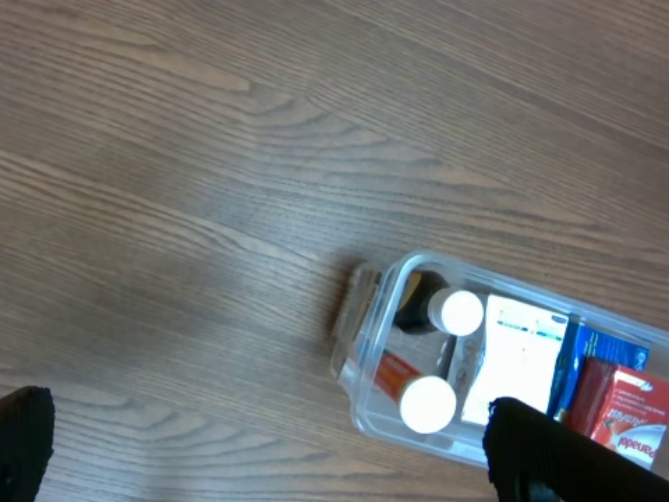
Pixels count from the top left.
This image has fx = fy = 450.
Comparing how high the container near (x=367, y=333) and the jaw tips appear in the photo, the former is higher.
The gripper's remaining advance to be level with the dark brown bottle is 224 millimeters.
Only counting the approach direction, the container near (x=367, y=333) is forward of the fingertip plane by 188 millimeters.
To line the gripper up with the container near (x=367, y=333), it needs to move 69 millimeters to the right.
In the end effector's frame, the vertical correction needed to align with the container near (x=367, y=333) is 118 millimeters down.
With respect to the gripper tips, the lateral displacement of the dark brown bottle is 118 millimeters to the right.
